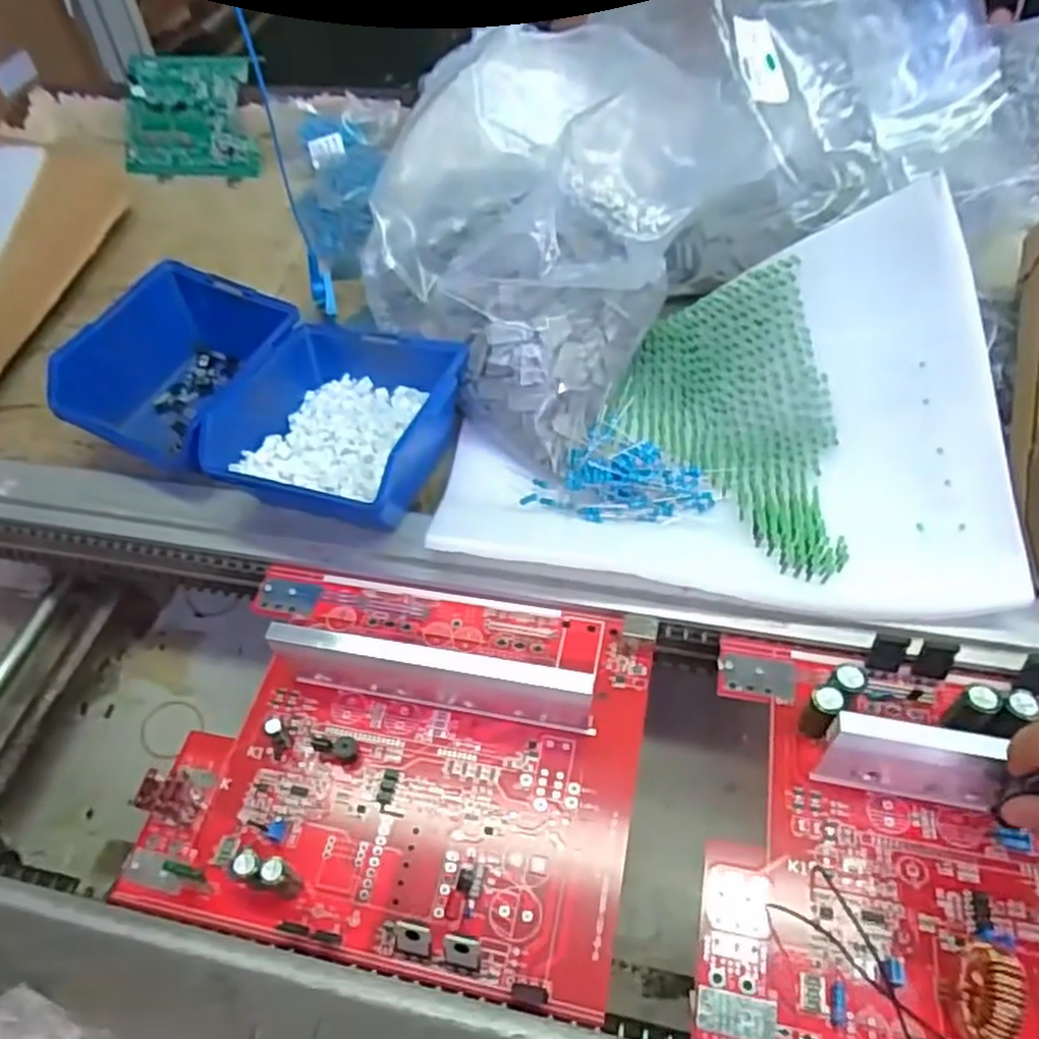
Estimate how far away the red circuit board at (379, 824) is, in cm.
35.7
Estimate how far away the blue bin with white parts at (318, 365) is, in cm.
44.4
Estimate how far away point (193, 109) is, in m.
0.650
